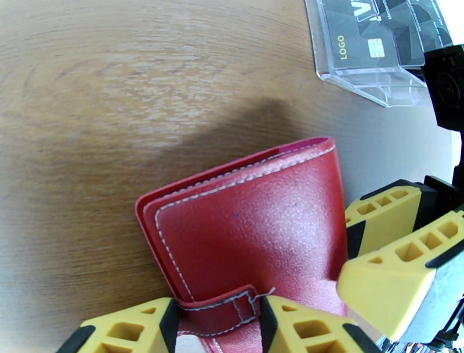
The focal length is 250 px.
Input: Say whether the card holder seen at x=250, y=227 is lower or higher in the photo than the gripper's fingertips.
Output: The card holder seen at x=250, y=227 is higher in the photo.
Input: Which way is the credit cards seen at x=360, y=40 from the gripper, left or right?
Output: Right, as far as I can tell.
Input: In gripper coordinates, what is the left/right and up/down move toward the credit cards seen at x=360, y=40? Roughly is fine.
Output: Aligning the claw with the credit cards seen at x=360, y=40 in gripper coordinates takes 7 centimeters right and 11 centimeters up.
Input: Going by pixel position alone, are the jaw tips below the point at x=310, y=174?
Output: Yes.
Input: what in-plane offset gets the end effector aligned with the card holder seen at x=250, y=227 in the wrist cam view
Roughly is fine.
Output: 1 centimeter right and 4 centimeters up to line up with the card holder seen at x=250, y=227.
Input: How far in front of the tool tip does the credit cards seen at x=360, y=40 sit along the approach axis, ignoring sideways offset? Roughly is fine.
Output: The credit cards seen at x=360, y=40 are 6 centimeters ahead.
